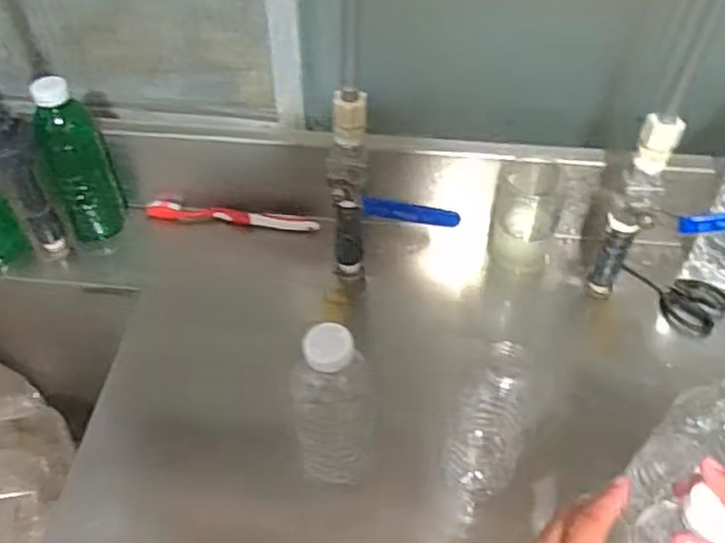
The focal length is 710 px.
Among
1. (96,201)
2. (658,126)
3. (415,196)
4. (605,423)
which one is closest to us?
(658,126)

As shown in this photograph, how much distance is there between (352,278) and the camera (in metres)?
0.717

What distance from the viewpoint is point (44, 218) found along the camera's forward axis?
714mm

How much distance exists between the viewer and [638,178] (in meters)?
0.592

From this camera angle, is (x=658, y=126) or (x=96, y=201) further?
(x=96, y=201)

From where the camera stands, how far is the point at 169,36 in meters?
0.775

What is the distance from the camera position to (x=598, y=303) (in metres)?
0.728

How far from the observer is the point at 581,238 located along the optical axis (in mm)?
748

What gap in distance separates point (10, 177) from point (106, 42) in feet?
0.716

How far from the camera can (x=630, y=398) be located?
25.78 inches

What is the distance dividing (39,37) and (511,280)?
582 mm

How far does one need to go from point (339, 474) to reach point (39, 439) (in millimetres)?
453

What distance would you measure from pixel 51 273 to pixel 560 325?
1.795ft

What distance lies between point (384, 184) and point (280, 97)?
0.189 metres

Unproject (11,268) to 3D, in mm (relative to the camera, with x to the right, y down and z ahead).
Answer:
(-382, -4, 764)

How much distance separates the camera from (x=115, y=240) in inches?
30.54

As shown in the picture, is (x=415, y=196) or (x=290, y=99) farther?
(x=415, y=196)

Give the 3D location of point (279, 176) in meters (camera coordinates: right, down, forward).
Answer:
(-0.093, -0.106, 0.788)

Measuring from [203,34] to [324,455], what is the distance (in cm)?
48.2

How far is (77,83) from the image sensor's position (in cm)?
83.5

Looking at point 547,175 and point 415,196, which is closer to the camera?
point 547,175

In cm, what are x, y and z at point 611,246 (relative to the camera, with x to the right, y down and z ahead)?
(23.1, -2.3, 65.6)

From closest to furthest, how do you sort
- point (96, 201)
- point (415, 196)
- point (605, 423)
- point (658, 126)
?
point (658, 126) → point (605, 423) → point (96, 201) → point (415, 196)
